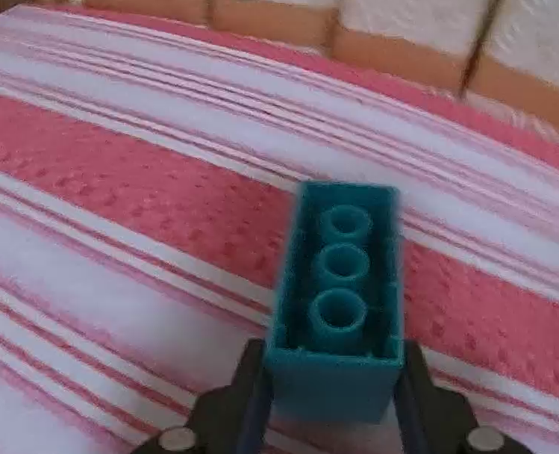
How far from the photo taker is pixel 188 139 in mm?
218

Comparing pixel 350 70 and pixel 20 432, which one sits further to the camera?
pixel 350 70

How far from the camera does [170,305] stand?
0.498ft

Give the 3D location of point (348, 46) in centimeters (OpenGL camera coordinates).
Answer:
(4.6, 12.5, -29.4)

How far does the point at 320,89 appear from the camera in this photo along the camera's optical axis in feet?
0.889

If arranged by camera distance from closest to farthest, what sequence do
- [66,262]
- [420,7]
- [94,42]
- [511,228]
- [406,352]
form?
[406,352] → [66,262] → [511,228] → [420,7] → [94,42]

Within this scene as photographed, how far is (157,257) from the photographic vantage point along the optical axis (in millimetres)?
166

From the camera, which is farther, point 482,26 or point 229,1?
point 229,1

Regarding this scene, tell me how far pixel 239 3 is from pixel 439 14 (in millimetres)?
140

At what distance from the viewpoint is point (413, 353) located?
10.3 centimetres

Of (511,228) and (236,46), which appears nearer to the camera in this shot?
(511,228)

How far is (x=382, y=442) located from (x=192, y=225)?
107 mm

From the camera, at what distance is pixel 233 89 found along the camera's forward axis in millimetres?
257

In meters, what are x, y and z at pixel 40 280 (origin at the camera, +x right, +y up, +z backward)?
(-0.088, -0.019, -0.150)

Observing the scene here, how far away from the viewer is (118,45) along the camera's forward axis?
28.4cm

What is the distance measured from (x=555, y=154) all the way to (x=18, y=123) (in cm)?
33.6

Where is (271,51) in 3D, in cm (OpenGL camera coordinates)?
(-0.8, 12.2, -30.1)

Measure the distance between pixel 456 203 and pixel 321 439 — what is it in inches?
5.44

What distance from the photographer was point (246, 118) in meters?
0.238

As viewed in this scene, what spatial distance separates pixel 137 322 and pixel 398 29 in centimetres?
24.0

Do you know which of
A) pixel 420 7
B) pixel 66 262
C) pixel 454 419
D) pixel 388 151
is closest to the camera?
pixel 454 419

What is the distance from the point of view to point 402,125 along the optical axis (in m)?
0.256

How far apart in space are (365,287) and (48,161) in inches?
6.39
